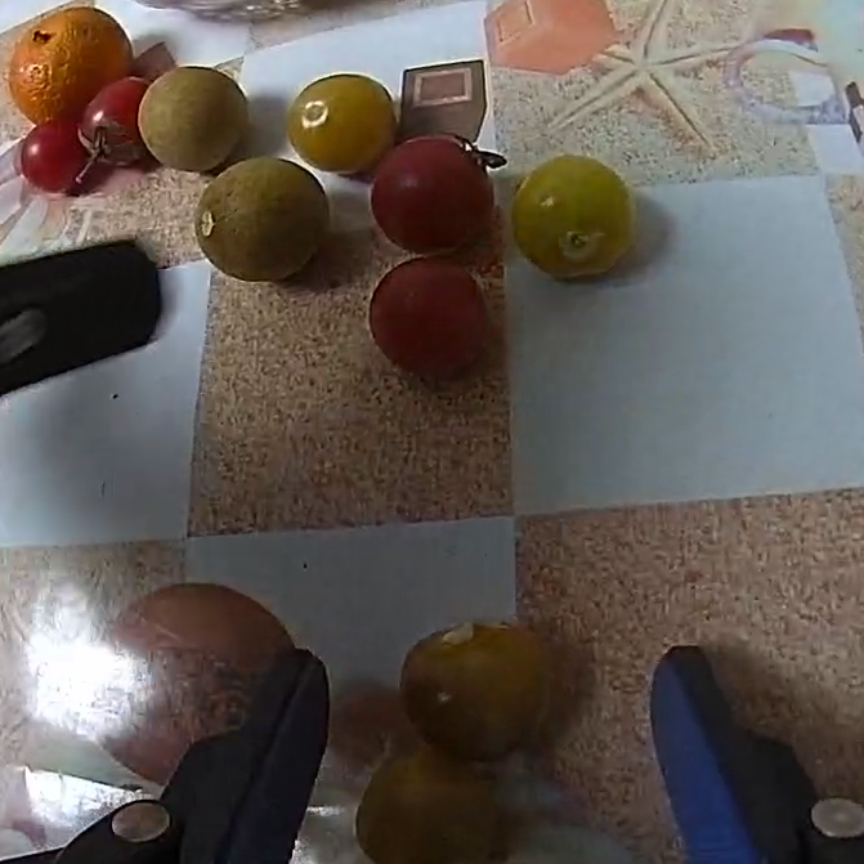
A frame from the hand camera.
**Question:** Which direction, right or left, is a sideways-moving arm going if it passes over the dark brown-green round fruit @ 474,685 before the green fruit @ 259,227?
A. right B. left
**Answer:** B

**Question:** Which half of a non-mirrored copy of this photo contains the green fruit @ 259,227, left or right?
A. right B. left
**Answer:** B

